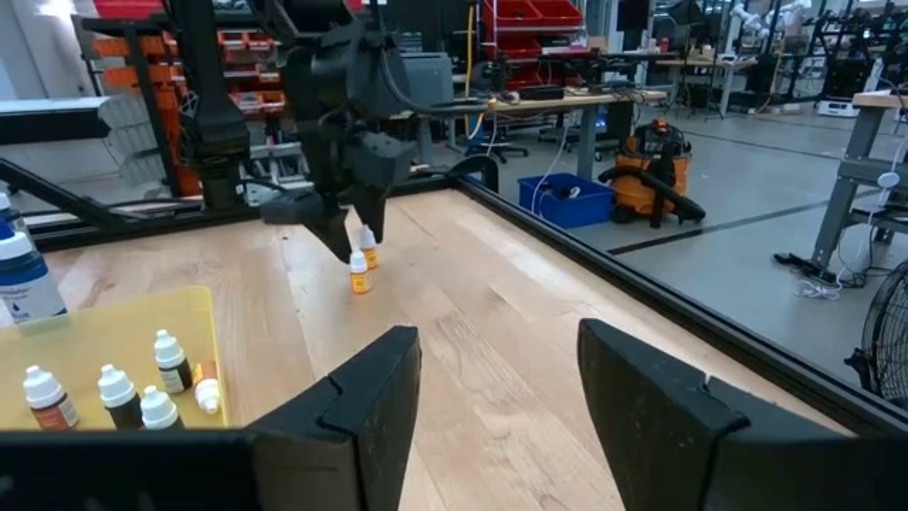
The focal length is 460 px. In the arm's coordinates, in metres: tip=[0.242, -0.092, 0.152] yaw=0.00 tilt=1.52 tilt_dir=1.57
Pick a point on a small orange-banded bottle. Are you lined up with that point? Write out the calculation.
Small orange-banded bottle: at (361, 286)
Spot straight below the gripper: below the picture
Gap right in the picture ~ -0.112 m
Gap up in the picture ~ 0.323 m
Picture right, in the arm's axes = (cos(yaw), sin(yaw)) = (cos(0.00), sin(0.00)) = (1.000, 0.000)
Picture up, in the arm's axes = (-sin(yaw), cos(yaw)) = (0.000, 1.000)
Move = gap right * picture right + gap up * picture up = -0.112 * (1.000, 0.000) + 0.323 * (0.000, 1.000) = (-0.112, 0.323) m
Goal = tip + move = (0.242, -0.092) + (-0.112, 0.323) = (0.130, 0.231) m
Length of the move = sqrt((-0.112)**2 + 0.323**2) = 0.342 m
Lined up (within 0.02 m)? 0.342 >= 0.02, so no
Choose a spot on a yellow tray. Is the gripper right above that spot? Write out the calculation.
Yellow tray: at (100, 335)
Spot straight below the gripper: below the picture
Gap right in the picture ~ -0.267 m
Gap up in the picture ~ 0.179 m
Picture right, in the arm's axes = (cos(yaw), sin(yaw)) = (cos(0.00), sin(0.00)) = (1.000, 0.000)
Picture up, in the arm's axes = (-sin(yaw), cos(yaw)) = (0.000, 1.000)
Move = gap right * picture right + gap up * picture up = -0.267 * (1.000, 0.000) + 0.179 * (0.000, 1.000) = (-0.267, 0.179) m
Goal = tip + move = (0.242, -0.092) + (-0.267, 0.179) = (-0.025, 0.087) m
Length of the move = sqrt((-0.267)**2 + 0.179**2) = 0.321 m
Lined up (within 0.02 m)? 0.321 >= 0.02, so no
